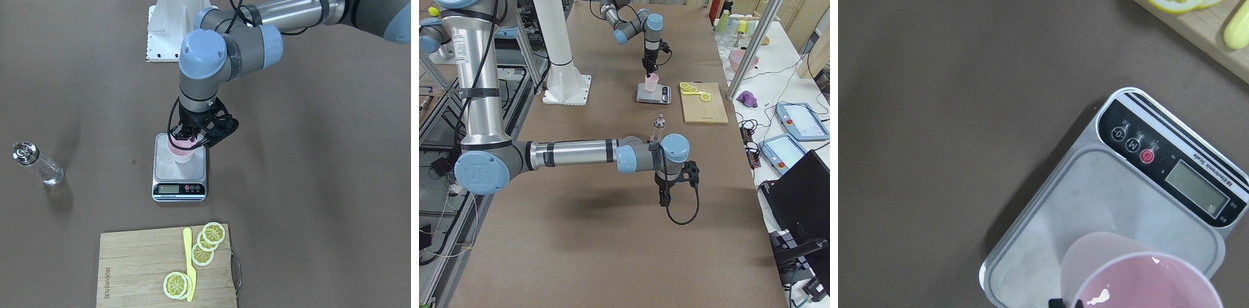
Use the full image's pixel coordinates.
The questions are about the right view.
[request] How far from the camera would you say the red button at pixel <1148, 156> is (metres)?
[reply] 0.238 m
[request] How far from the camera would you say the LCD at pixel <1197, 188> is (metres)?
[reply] 0.242 m
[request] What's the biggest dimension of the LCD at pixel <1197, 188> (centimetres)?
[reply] 5.3 cm
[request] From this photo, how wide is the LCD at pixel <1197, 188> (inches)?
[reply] 0.8 in
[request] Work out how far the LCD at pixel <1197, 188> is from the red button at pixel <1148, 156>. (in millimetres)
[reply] 48 mm
